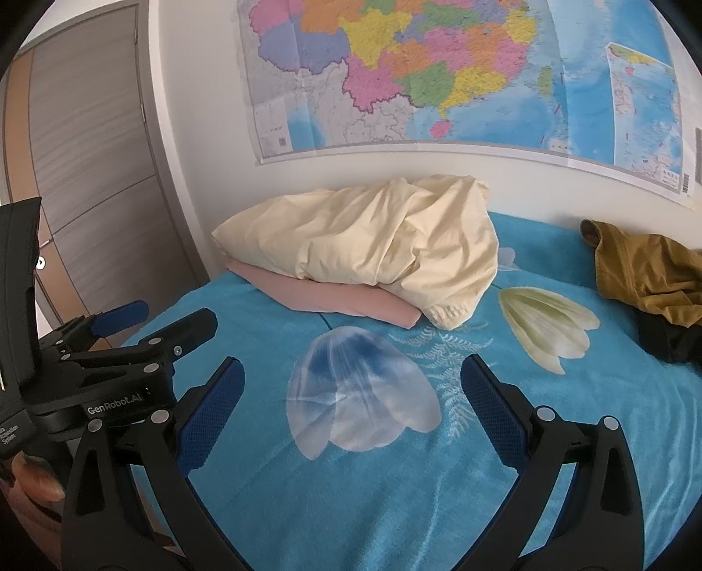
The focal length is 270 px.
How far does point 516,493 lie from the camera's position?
4.0cm

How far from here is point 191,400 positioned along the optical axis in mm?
72

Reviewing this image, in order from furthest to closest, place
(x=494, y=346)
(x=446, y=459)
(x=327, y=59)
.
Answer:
(x=327, y=59) → (x=494, y=346) → (x=446, y=459)

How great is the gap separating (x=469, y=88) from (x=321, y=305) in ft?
1.19

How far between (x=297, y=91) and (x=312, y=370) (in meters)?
0.51

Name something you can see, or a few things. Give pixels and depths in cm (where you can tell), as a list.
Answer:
- cream bedding [372, 237]: 27.0 cm
- blue bed cover [395, 504]: 13.9 cm
- crumpled mustard garment [650, 272]

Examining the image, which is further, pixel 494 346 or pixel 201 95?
pixel 201 95

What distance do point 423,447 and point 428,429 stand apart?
1.6 cm

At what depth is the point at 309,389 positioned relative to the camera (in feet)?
0.77

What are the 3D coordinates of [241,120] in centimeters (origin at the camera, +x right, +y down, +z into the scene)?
(-28.9, -44.1, 55.5)

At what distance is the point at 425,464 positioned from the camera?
0.16 meters

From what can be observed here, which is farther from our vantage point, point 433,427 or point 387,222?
point 387,222

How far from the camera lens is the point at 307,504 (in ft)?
0.48

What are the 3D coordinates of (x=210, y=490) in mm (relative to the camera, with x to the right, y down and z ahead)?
(-116, 162, 151)

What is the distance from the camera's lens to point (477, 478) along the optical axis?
14.1cm

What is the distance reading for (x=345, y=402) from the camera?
21.9cm

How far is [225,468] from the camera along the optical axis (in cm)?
17.0

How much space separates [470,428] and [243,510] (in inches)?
7.34
